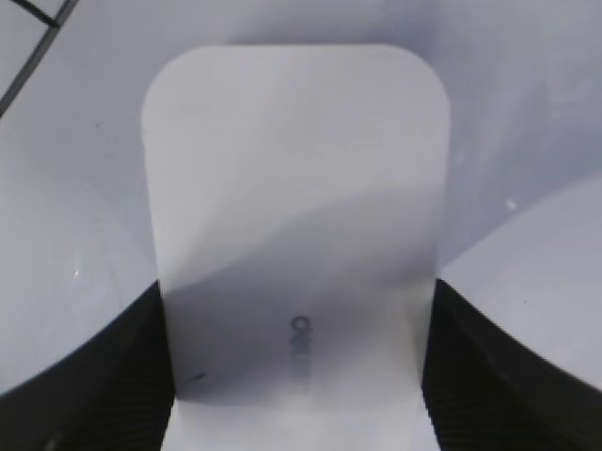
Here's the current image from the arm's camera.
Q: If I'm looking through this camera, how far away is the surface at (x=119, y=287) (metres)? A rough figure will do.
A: 0.14 metres.
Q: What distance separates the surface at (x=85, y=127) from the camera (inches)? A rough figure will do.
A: 5 inches.
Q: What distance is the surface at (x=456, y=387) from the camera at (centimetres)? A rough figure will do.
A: 9 centimetres.
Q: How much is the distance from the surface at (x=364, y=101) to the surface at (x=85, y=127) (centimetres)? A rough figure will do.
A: 8 centimetres.
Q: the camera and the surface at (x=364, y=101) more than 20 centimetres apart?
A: No.
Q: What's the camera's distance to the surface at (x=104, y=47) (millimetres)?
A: 112 millimetres.
